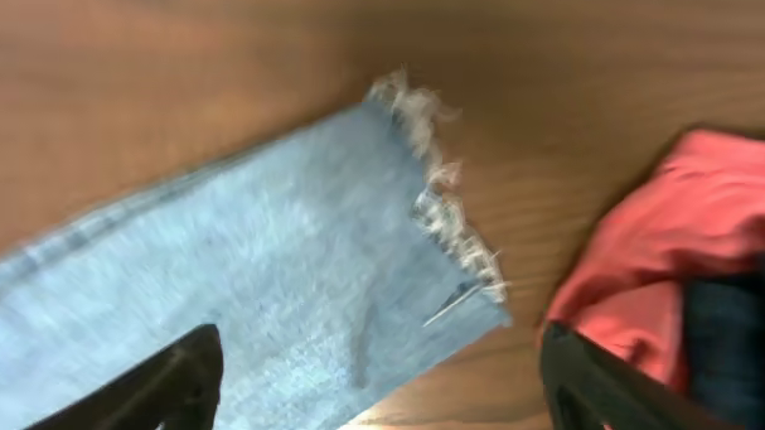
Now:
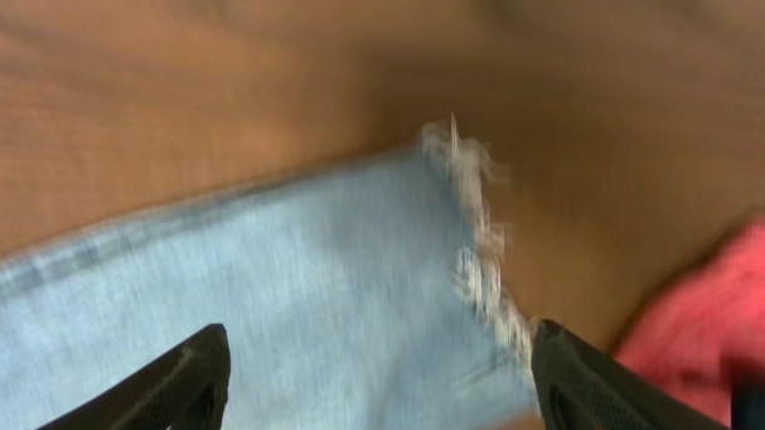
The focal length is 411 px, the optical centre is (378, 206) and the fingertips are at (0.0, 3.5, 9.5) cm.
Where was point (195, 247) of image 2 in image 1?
[174, 218]
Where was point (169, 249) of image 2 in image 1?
[149, 222]
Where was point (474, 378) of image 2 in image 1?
[445, 300]
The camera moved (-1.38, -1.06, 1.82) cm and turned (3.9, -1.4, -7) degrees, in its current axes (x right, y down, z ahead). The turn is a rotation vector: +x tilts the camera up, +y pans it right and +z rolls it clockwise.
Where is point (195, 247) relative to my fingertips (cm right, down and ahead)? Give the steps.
Same point in image 1: (174, 218)
Lens distortion: small
With the camera's turn undone = (174, 218) rotated by (-3.9, 1.4, 7) degrees = (184, 222)
Parallax in y = 222 - 247 = -25 px
Pixels from centre = 222 - 206 = 16 px
Depth = (focal length * move down - pixels from centre * move ahead) / parallax = (411 * (-1.06) - 16 * 1.82) / (-25) = (-435.66 - 29.12) / (-25) = -464.78 / (-25) = 18.6 cm
Right of the camera = (x - centre x) * depth / focal length = (195 - 378) * 18.6 / 411 = -8.3 cm
Down from the camera = (y - centre y) * depth / focal length = (247 - 206) * 18.6 / 411 = 1.9 cm
From the fingertips = (right, down, depth) - fingertips = (-8.3, 1.9, 18.6) - (0.0, 3.5, 9.5) = (-8.3, -1.6, 9.1) cm
Between the fingers? no
